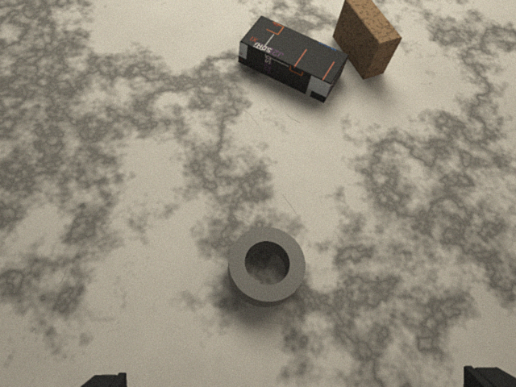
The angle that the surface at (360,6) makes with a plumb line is 90 deg.
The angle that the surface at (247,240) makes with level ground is 0 deg.
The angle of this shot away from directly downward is 28 deg.
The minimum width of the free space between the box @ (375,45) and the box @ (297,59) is 0.017 m.
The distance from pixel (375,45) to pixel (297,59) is 0.070 m.
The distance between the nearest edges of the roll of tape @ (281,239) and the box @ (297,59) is 0.143 m.
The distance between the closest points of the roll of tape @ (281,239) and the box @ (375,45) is 0.189 m.
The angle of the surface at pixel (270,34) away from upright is 90 deg.
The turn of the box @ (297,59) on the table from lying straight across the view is 28 deg.
